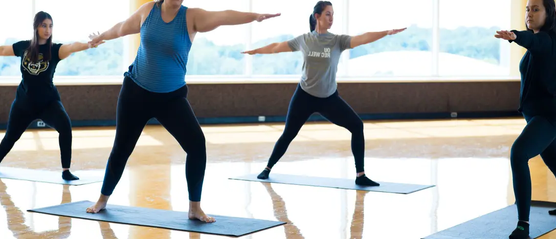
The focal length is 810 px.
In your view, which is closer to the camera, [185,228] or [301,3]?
[185,228]

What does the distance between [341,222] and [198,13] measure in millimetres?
1489

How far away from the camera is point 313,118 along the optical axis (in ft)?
41.1

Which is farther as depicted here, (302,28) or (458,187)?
(302,28)

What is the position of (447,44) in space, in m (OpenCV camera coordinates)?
(2.96, -1.31, 14.22)

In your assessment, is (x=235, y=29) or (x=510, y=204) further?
(x=235, y=29)

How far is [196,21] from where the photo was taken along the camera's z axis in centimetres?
433

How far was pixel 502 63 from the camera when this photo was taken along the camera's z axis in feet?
48.3

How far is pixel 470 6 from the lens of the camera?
14.4 meters

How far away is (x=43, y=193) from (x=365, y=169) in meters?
2.91

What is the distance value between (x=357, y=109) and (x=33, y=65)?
24.1ft

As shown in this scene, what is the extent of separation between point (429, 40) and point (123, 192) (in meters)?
9.36

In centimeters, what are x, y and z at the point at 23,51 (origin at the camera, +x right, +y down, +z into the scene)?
(-198, -53, 627)

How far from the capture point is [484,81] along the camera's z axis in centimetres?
1357

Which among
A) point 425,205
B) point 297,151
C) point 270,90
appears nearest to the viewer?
point 425,205

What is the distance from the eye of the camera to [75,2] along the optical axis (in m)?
12.0

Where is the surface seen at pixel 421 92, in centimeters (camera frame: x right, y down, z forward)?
(235, -45, 1329)

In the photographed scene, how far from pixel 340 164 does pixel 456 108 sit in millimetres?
6400

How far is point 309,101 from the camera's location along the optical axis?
20.3 feet

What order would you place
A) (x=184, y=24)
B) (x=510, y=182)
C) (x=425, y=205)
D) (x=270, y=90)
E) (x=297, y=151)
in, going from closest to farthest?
(x=184, y=24) < (x=425, y=205) < (x=510, y=182) < (x=297, y=151) < (x=270, y=90)

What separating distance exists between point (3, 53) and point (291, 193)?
102 inches

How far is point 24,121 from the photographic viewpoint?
6.33 m

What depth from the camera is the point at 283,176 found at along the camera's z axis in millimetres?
6636
